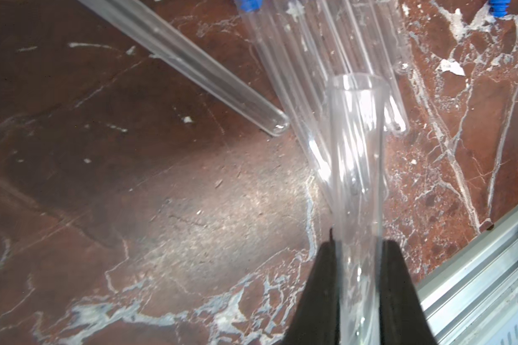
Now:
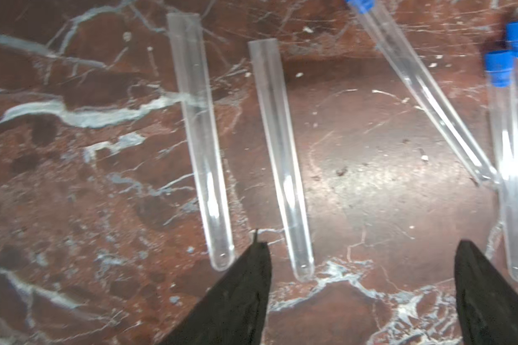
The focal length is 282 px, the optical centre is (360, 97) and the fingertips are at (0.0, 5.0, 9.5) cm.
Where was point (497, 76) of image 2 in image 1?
out of view
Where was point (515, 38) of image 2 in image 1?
out of view
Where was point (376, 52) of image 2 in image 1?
out of view
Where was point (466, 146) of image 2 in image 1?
[239, 93]
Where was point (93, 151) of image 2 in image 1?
out of view
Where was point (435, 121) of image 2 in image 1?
[184, 70]
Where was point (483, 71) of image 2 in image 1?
out of view
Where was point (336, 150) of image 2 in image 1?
[29, 144]
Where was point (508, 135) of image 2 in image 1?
[290, 68]
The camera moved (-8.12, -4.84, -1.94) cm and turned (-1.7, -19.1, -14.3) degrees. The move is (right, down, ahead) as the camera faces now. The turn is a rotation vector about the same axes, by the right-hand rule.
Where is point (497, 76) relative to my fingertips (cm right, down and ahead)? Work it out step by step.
Match in image 1: out of view, so can't triangulate
Depth ≈ 17.4 cm
Right of the camera = (x − centre x) × depth ÷ focal length = (497 − 360) × 17.4 ÷ 282 = 8.5 cm
Down from the camera = (y − centre y) × depth ÷ focal length = (76 − 97) × 17.4 ÷ 282 = -1.3 cm
Offset = (right, down, depth) − fingertips = (8.5, -1.3, 17.4) − (0.0, 5.0, 9.5) = (8.5, -6.3, 7.9) cm
Between the fingers? no
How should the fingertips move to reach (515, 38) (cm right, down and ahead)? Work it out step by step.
Match in image 1: out of view, so can't triangulate
Depth ≈ 17.0 cm
Right of the camera ≈ 9.4 cm
Down from the camera ≈ -3.3 cm
Offset = (right, down, depth) − fingertips = (9.4, -3.3, 17.0) − (0.0, 5.0, 9.5) = (9.4, -8.3, 7.5) cm
Between the fingers? no
